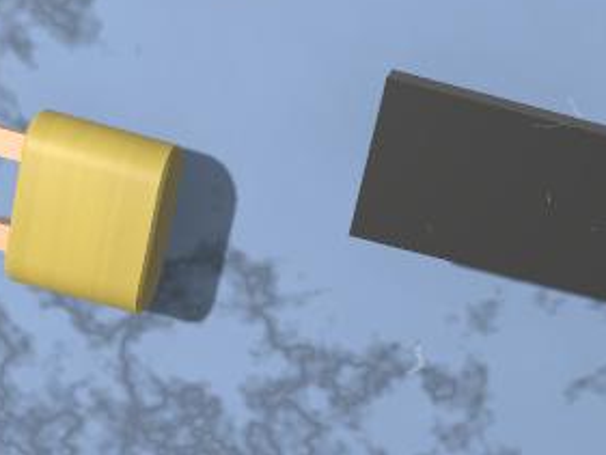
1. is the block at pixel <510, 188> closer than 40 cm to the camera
yes
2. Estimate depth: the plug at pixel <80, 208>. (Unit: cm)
around 23.7 cm
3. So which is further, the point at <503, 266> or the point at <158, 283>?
the point at <158, 283>
